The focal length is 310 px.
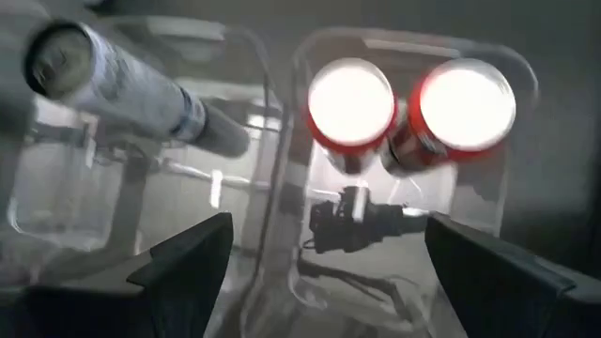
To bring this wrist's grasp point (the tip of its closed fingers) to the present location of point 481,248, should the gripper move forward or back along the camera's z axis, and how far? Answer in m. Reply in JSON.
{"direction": "back", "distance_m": 0.031}

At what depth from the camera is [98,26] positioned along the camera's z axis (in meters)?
0.39

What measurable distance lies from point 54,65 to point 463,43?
0.36 metres

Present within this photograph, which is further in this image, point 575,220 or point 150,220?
point 150,220

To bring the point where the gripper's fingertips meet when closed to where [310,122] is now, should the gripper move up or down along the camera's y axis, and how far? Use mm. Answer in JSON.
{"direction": "up", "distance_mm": 52}

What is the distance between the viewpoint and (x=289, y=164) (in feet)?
1.09

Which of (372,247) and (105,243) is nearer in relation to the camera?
(372,247)

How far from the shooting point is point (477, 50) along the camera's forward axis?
0.31 m

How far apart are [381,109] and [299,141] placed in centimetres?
14.5

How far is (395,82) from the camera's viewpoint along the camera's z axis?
323mm

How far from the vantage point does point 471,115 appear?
189 millimetres

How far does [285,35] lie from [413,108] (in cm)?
20.7

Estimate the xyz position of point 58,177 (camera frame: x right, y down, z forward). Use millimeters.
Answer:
(-306, 9, 379)

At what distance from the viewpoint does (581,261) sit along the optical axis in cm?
28.1

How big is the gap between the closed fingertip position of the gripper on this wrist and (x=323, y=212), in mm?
216

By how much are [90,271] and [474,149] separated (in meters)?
0.42

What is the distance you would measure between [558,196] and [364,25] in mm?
260

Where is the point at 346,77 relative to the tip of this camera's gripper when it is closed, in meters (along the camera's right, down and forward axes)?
(0.020, -0.081, 0.096)

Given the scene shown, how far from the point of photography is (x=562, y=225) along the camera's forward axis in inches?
11.27

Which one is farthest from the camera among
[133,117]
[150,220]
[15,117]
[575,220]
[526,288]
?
[15,117]

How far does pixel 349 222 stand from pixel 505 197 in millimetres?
154

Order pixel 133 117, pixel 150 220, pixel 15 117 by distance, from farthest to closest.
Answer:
pixel 15 117, pixel 150 220, pixel 133 117

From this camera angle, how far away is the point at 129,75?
224 mm

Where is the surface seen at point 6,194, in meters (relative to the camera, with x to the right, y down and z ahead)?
(-0.382, 0.031, 0.390)

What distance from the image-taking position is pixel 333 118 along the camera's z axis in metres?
0.20

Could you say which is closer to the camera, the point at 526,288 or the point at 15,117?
the point at 526,288

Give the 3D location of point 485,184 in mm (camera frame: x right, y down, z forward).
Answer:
(184, 14, 300)
